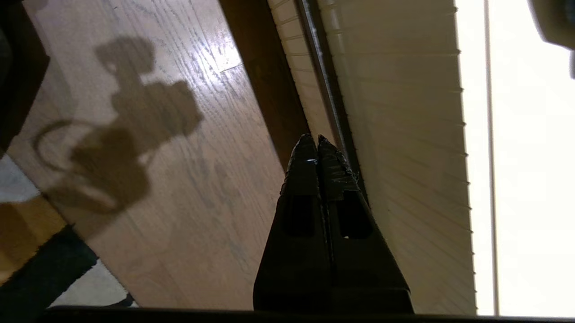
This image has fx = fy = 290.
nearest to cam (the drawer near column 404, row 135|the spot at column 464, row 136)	The spot at column 464, row 136
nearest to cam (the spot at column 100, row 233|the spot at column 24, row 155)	The spot at column 24, row 155
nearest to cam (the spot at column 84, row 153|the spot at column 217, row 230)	The spot at column 84, row 153
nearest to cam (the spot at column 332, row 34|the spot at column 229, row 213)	The spot at column 332, row 34
